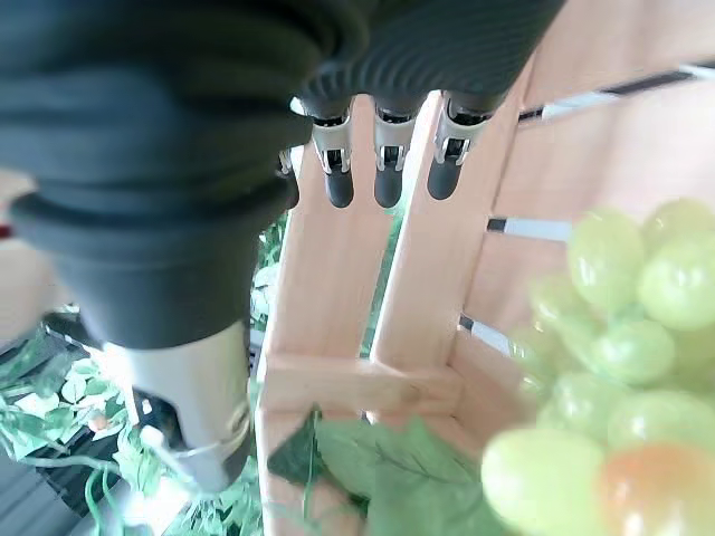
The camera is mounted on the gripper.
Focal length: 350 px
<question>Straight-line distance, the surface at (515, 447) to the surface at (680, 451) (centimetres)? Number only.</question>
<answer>4.7</answer>
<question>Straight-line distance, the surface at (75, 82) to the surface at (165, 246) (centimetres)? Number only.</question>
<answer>2.7</answer>
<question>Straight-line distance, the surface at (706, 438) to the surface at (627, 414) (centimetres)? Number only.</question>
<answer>2.0</answer>
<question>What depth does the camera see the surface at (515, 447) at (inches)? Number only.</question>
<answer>5.2</answer>
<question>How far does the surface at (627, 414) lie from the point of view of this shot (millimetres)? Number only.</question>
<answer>117</answer>
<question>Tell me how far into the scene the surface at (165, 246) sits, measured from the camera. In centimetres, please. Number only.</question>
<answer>6.4</answer>
